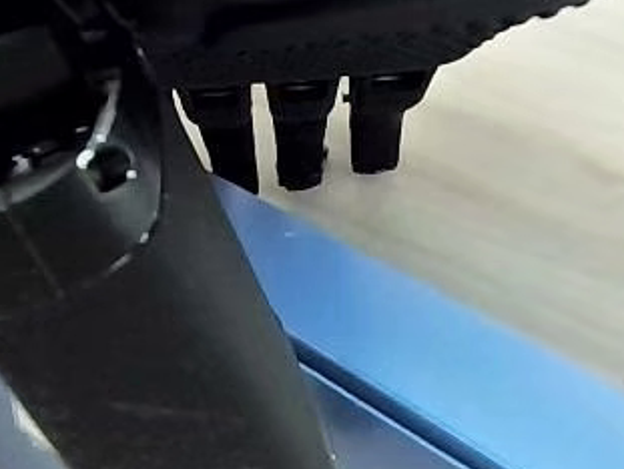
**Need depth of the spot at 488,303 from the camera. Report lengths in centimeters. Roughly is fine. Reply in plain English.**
The spot at 488,303 is at a depth of 18 centimeters.

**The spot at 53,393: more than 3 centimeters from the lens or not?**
yes

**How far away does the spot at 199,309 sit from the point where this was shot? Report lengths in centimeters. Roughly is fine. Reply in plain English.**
From the lens, the spot at 199,309 is about 6 centimeters away.

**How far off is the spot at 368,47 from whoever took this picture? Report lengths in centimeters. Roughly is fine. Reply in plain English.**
The spot at 368,47 is at a depth of 7 centimeters.

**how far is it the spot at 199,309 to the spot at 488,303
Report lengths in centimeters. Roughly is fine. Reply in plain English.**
The straight-line distance between the spot at 199,309 and the spot at 488,303 is 14 centimeters.

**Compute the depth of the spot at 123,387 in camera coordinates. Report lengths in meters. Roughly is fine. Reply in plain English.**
The camera is separated from the spot at 123,387 by 0.06 meters.

